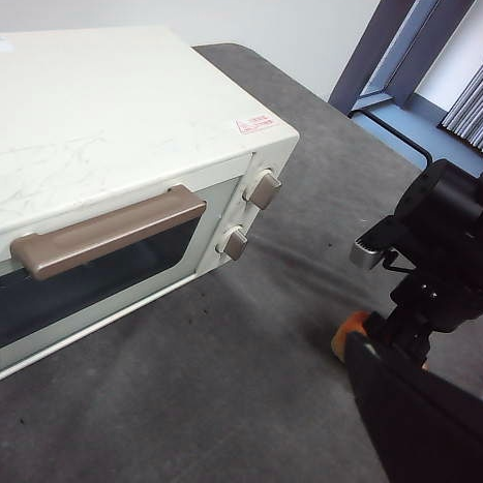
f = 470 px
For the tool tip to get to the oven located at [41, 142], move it 8.8 cm to the left, 1.9 cm up and 21.1 cm forward.
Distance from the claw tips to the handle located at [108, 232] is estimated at 17.4 cm.
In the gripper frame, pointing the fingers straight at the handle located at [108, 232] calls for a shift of 4.1 cm to the left and 2.9 cm down.
